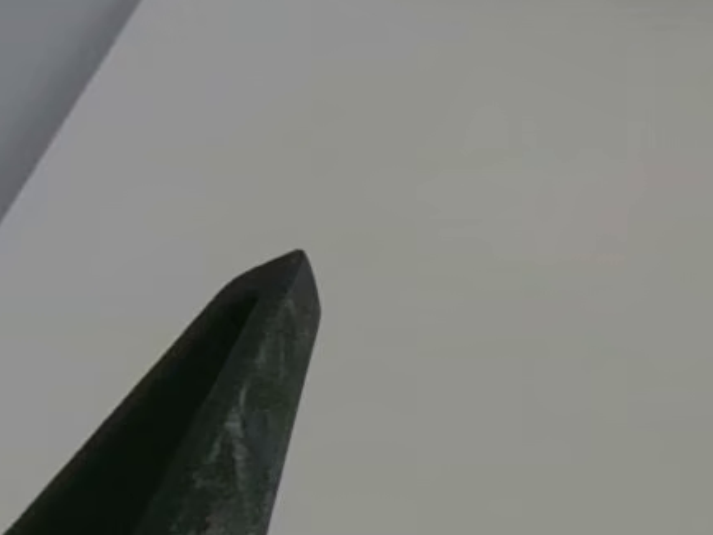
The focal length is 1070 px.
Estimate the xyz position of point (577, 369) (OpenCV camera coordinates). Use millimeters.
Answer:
(54, 25, 257)

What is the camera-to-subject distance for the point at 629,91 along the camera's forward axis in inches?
13.53

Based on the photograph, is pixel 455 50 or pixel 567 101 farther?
pixel 455 50

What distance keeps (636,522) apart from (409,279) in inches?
4.39

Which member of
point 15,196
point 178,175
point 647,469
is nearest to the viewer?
point 647,469

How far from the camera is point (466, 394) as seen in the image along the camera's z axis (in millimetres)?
264

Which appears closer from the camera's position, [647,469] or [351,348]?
[647,469]

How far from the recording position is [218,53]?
462mm

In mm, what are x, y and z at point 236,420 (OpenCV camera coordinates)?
(-10, 14, 101)

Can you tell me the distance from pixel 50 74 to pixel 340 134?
0.157 m

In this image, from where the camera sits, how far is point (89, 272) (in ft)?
1.191

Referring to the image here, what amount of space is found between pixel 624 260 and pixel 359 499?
96 mm

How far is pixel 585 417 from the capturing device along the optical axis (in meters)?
0.244

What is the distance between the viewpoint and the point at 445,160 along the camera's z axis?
347 millimetres

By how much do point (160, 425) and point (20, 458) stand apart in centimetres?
22.0

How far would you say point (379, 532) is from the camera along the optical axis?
240 millimetres

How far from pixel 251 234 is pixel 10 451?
0.305 feet

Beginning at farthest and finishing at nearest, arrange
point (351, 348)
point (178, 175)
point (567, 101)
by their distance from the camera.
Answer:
point (178, 175), point (567, 101), point (351, 348)

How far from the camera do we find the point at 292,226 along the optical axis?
34.6cm

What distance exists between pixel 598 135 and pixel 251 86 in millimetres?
152

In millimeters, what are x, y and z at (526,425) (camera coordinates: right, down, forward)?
(40, 37, 249)

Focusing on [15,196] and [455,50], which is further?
[15,196]

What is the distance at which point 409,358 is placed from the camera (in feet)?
0.921
